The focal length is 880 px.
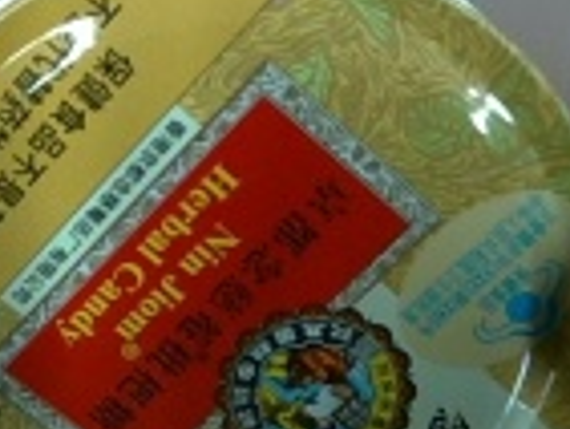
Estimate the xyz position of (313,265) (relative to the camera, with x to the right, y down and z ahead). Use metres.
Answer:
(0.002, 0.004, 0.074)

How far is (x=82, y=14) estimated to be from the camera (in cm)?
6.5

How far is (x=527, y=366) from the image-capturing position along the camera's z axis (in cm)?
8.0

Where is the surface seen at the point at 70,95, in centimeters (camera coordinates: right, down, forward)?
(-1.7, -0.9, 6.7)

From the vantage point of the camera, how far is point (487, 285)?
0.251 feet

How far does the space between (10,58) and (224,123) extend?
0.018 metres

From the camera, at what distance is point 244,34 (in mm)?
67

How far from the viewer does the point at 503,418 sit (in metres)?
0.081

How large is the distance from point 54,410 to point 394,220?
0.107 feet

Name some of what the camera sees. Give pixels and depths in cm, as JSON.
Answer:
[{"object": "round candy tin", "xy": [236, 256], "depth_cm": 7.3}]

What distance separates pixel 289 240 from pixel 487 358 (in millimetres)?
20

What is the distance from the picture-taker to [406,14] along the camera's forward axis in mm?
69

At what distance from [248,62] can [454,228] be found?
22 mm

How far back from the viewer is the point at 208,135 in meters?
0.069

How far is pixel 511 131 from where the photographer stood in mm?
73
